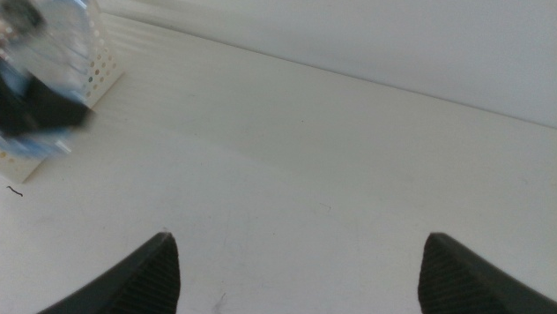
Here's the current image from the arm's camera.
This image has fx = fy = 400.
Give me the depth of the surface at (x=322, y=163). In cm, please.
It's 51 cm away.
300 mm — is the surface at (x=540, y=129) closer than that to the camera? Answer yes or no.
No.
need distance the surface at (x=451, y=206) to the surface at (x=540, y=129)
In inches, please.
Looks like 7 in.
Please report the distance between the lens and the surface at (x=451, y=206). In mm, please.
Maybe 466 mm.
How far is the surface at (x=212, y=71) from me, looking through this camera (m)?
The camera is 0.63 m from the surface at (x=212, y=71).
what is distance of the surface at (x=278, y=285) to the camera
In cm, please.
Depth: 43 cm.
